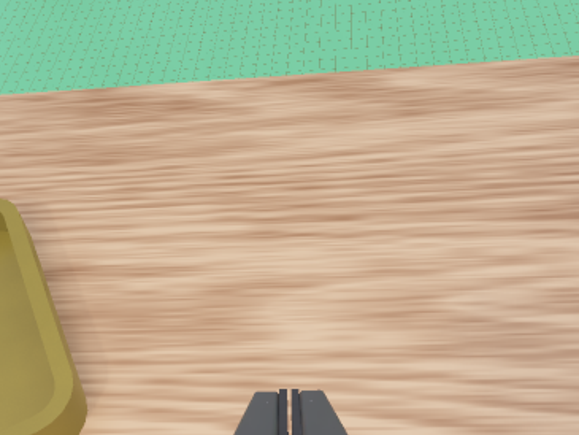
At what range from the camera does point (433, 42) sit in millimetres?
1964

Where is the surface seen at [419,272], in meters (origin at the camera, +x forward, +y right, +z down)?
(0.357, 0.056, 0.023)

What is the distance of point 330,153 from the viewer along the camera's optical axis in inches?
16.34

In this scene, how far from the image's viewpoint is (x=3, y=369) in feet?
1.13

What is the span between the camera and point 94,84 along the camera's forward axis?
2.01 metres

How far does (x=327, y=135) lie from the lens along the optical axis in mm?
424

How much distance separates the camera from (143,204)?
40.6cm

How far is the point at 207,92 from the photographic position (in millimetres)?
462

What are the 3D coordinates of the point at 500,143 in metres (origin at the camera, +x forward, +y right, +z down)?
(0.405, 0.105, -0.037)

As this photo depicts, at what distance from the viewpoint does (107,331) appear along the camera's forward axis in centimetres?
35.5

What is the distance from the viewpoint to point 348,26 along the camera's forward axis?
2054mm
